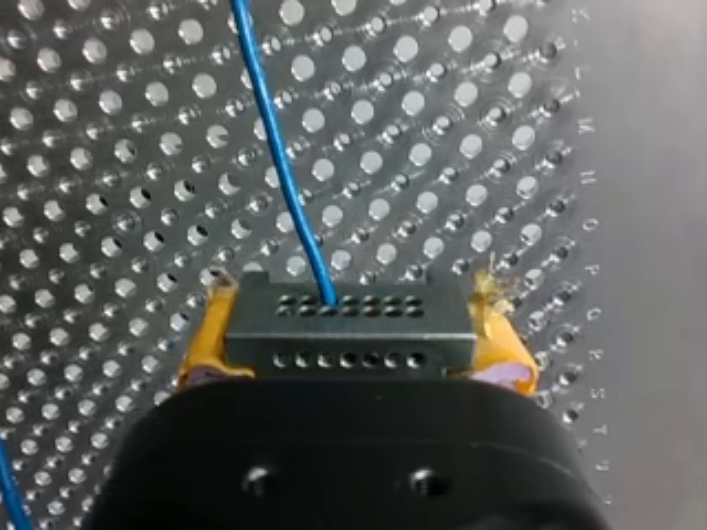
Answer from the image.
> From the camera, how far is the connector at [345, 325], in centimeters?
11.8 centimeters
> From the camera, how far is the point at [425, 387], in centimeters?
8.5 centimeters
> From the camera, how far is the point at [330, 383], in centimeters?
8.6 centimeters
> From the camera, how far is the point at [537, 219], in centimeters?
27.2 centimeters
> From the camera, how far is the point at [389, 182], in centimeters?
27.2 centimeters
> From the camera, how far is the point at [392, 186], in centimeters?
27.3 centimeters
